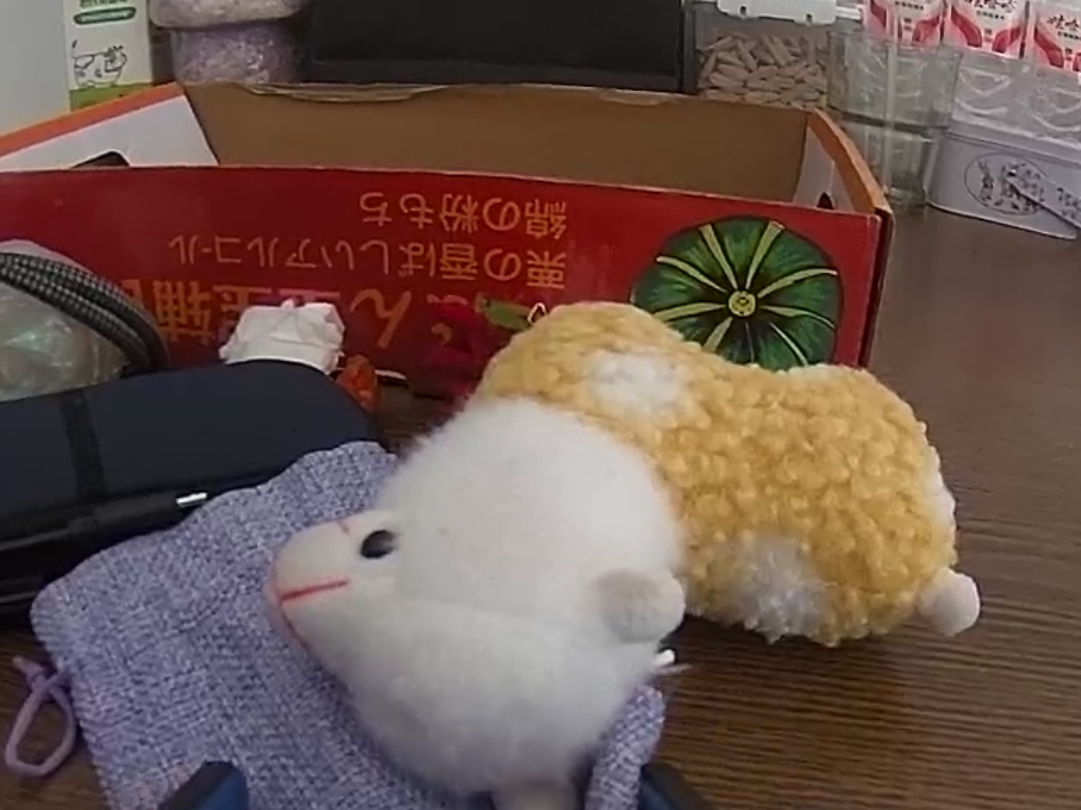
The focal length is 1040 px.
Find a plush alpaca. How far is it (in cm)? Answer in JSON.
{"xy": [804, 477], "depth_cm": 18.3}
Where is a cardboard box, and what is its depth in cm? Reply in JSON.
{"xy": [448, 213], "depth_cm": 28.5}
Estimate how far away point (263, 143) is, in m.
0.519
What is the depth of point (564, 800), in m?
0.158
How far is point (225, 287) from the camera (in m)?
0.313
